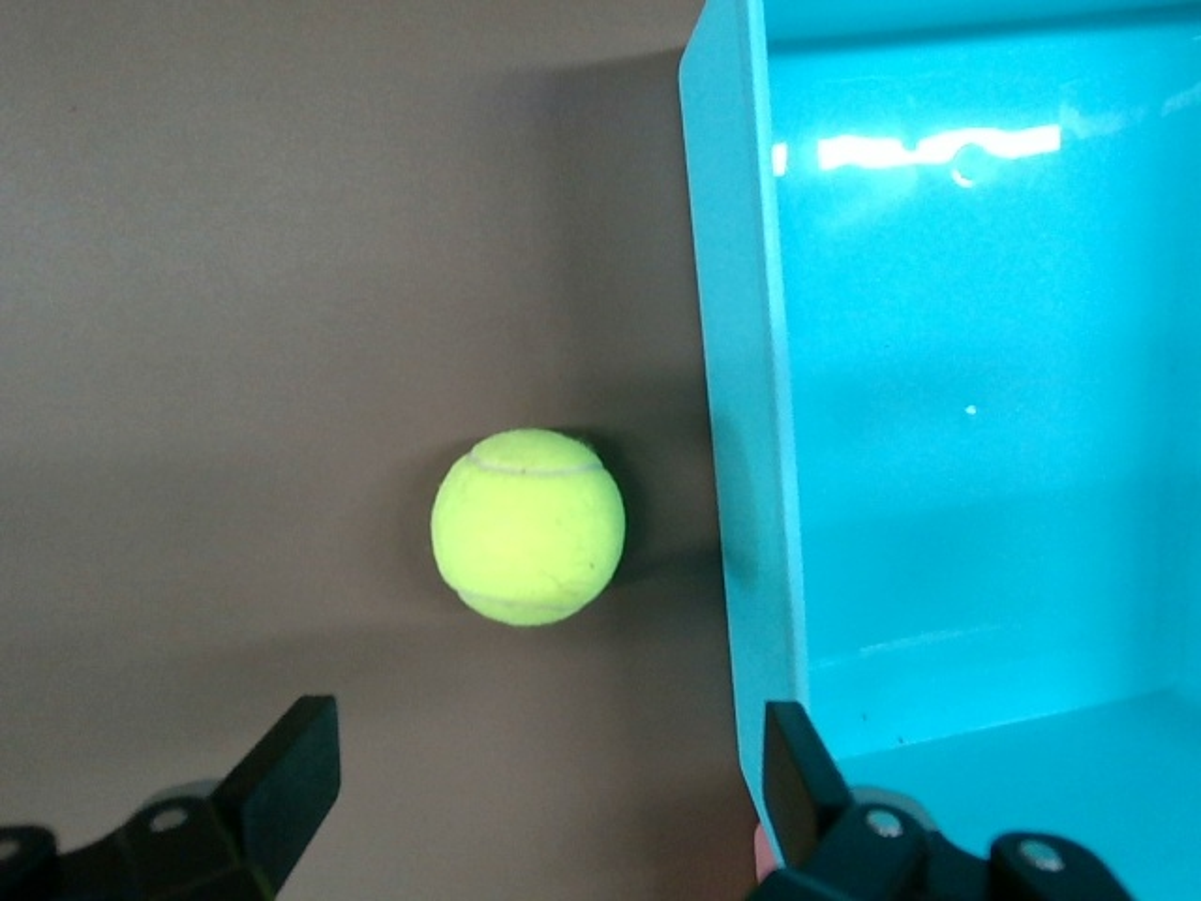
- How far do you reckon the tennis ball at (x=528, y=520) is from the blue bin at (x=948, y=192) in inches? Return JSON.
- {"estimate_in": 8.1}
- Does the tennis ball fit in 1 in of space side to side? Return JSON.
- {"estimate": false}
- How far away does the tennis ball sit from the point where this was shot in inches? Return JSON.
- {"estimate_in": 8.9}
